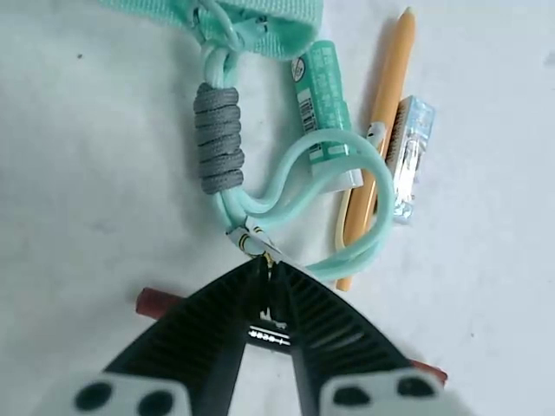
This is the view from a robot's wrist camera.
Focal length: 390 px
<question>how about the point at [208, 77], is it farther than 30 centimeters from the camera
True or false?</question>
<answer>false</answer>
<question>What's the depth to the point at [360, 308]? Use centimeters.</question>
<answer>Approximately 17.3 centimeters.</answer>
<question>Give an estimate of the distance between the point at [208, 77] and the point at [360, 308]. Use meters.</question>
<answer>0.114 meters or so.</answer>
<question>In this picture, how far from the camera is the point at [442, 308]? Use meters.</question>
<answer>Approximately 0.196 meters.</answer>
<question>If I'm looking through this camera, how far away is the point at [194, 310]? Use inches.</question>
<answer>The depth is 4.0 inches.</answer>
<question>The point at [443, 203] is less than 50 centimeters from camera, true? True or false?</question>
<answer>true</answer>
